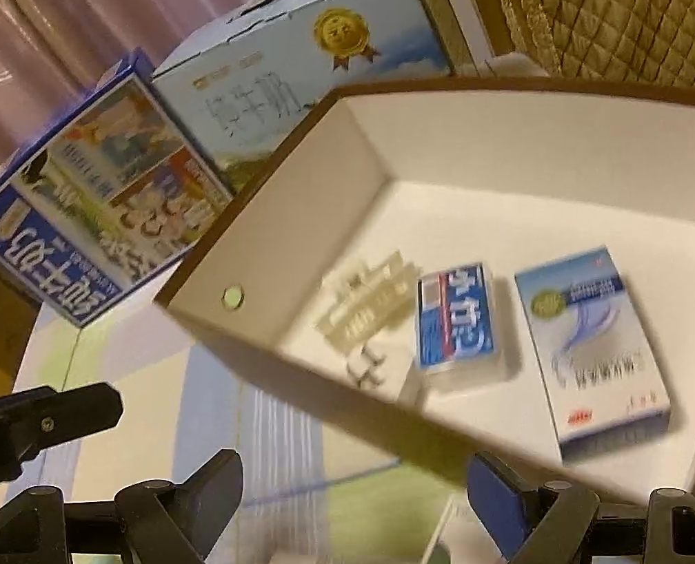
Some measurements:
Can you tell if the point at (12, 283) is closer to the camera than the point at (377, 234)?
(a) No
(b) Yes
a
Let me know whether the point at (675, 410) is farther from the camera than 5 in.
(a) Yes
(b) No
a
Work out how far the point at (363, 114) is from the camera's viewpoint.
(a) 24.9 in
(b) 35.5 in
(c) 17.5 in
c
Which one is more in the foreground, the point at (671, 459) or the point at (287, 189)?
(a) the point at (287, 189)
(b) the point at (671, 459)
b
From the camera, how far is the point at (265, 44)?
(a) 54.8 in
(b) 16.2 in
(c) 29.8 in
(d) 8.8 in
b
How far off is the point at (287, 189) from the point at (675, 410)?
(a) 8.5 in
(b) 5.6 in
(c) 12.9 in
c
